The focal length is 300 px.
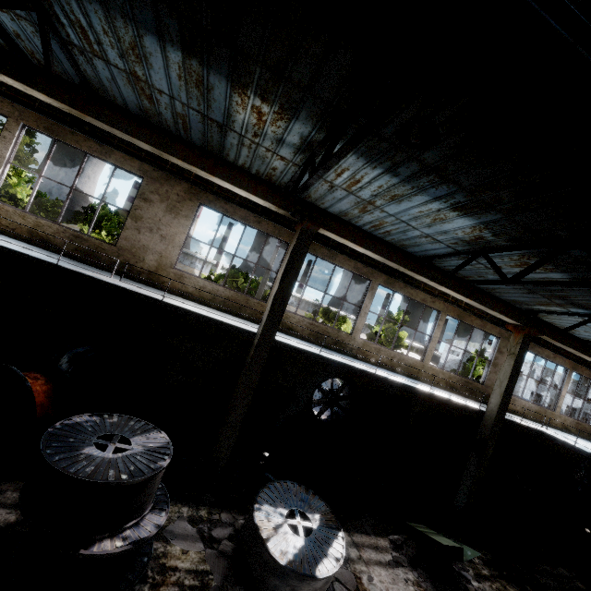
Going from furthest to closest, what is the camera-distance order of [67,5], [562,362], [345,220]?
[562,362], [345,220], [67,5]

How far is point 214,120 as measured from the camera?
8.77 meters

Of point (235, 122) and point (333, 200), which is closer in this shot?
point (235, 122)

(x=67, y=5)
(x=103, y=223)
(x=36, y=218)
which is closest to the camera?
(x=67, y=5)

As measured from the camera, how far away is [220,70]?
6672 mm

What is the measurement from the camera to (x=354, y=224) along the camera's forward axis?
41.8 ft

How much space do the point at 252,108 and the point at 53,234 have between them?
7.76m

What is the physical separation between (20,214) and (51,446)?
8517mm

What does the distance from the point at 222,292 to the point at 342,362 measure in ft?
17.1

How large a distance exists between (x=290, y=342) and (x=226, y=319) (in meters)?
2.31

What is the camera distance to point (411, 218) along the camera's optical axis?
404 inches

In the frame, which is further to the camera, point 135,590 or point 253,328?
point 253,328

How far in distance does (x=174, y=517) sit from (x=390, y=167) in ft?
32.3

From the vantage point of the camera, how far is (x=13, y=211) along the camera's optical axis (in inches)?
371

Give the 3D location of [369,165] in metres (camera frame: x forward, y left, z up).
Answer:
(8.13, -2.05, 3.57)

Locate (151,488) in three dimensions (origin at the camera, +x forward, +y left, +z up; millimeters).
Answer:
(5066, 2462, -3301)

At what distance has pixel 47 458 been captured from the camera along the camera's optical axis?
4.42m

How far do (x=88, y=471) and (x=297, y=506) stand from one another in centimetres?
434

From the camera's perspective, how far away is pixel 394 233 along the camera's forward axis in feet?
39.6

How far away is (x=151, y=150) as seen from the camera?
7.93 m

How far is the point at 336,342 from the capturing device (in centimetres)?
1286

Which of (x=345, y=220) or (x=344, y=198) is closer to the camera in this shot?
(x=344, y=198)

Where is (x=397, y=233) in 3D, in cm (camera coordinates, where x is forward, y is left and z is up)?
(1196, -413, 252)
